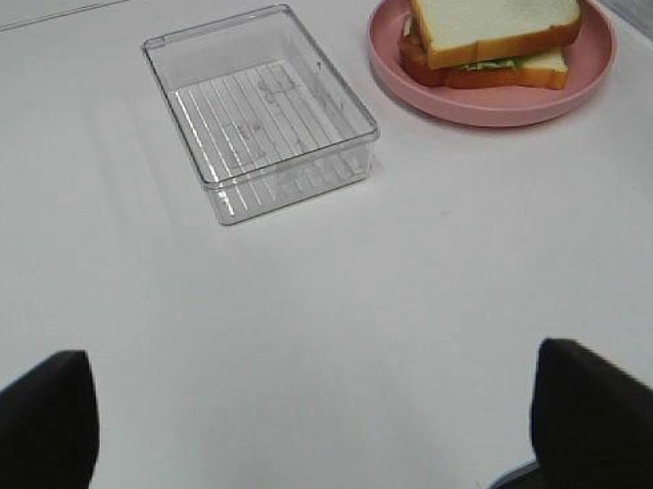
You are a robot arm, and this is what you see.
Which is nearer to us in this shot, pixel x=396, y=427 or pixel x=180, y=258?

pixel x=396, y=427

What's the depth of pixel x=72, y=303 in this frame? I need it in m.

about 0.435 m

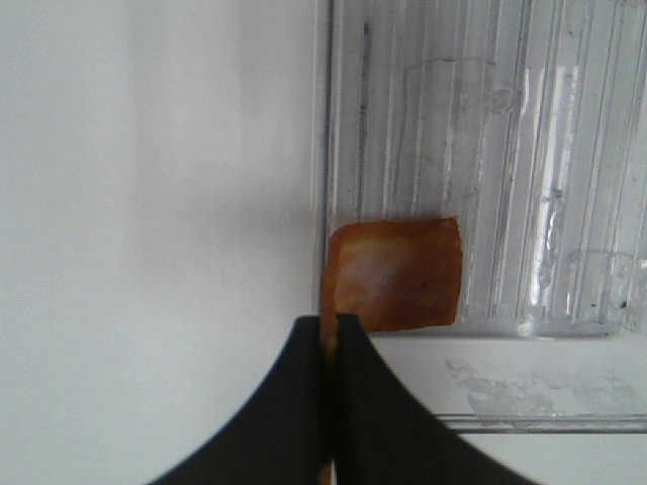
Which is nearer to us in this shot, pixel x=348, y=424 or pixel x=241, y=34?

pixel x=348, y=424

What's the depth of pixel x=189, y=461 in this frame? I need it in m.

about 0.065 m

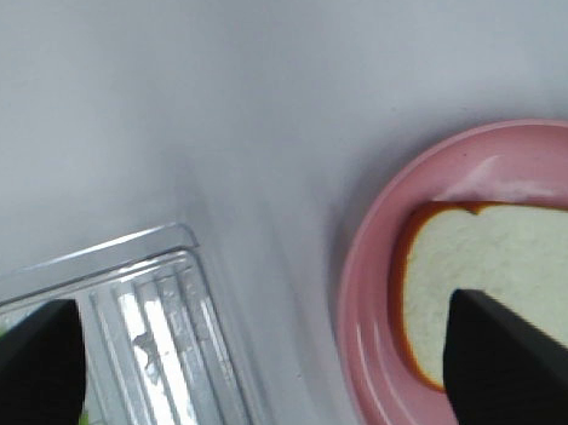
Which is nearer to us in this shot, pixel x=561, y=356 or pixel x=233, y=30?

pixel x=561, y=356

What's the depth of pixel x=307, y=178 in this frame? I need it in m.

about 0.322 m

